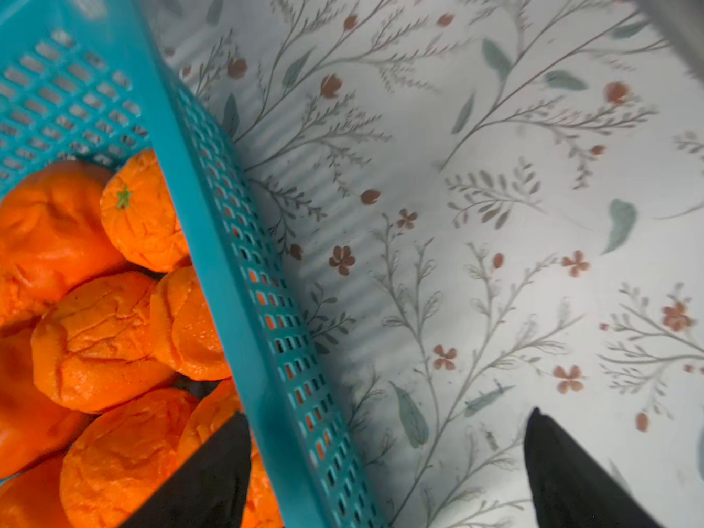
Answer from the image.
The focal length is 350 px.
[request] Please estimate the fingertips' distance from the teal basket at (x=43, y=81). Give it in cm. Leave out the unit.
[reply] 24.7
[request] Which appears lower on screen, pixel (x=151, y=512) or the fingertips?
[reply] pixel (x=151, y=512)
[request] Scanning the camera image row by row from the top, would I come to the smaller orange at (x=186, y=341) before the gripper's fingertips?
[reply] yes
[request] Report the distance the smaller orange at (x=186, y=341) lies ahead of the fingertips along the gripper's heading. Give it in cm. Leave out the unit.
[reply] 5.9
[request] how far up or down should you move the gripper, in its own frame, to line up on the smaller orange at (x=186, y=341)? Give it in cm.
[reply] 2.4 down
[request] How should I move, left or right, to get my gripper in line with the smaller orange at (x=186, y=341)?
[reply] left
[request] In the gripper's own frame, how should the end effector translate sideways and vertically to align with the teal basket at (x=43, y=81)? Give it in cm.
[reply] 19.1 left; 7.2 up
